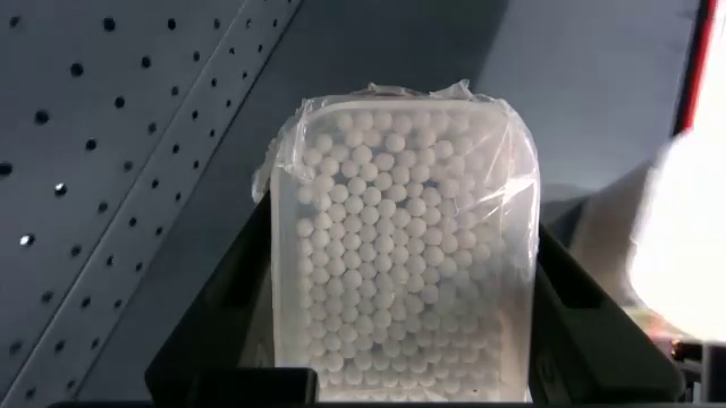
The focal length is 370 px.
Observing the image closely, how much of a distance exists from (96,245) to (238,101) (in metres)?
0.14

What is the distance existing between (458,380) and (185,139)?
0.22m

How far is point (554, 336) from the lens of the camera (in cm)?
8.7

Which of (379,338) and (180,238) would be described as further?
(180,238)

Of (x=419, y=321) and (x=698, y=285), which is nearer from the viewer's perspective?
(x=419, y=321)

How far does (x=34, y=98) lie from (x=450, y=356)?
19.4 centimetres

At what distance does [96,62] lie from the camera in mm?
173

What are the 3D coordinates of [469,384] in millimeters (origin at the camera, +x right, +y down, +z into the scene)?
(31, 49, 103)

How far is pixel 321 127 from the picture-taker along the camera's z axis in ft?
0.33

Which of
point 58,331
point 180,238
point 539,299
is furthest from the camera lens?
point 180,238

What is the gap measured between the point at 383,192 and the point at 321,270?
0.03m

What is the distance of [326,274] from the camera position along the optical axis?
0.10m

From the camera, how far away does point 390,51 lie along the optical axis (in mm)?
291

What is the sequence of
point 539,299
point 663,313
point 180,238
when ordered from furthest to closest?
point 180,238, point 663,313, point 539,299

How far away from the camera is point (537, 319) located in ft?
0.32

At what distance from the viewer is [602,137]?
25.3cm

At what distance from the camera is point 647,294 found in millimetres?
156

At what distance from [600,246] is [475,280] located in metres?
0.13

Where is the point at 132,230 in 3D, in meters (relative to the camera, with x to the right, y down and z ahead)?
(-0.138, 0.013, 0.224)

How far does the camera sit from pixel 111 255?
0.22 meters

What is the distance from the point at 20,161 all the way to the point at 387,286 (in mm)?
170

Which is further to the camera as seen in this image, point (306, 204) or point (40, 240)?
point (40, 240)

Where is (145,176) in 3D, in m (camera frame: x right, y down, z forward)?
(-0.127, -0.020, 0.218)
